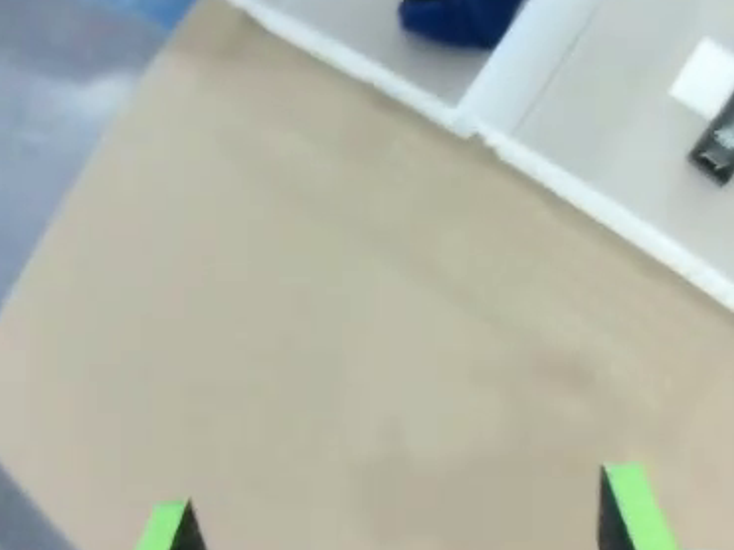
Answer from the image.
<question>What's the camera's distance to the spot at 584,400? (Unit: inches) Just the number.</question>
<answer>17.2</answer>
<question>With the spot at 533,531 as zero, what's the depth of the spot at 141,220? (Unit: inches) Just the number.</question>
<answer>4.2</answer>
<question>how far away is the spot at 232,295 from the camera in this shot
(Unit: inches) Just the number.</question>
<answer>20.0</answer>
<question>What depth does the camera see the spot at 345,167 at? (Unit: inches) Just the number.</question>
<answer>19.8</answer>
<question>Calculate the distance from the spot at 347,190 to the spot at 232,295. (Unit: inches) Just the number.</question>
<answer>4.4</answer>
<question>How far off is the spot at 347,190 from whoever took this picture? (Unit: inches) Just the number.</question>
<answer>19.7</answer>
<question>I'm wondering how far the spot at 533,531 is from the spot at 345,167. (Unit: inches) Just the number.</question>
<answer>10.9</answer>
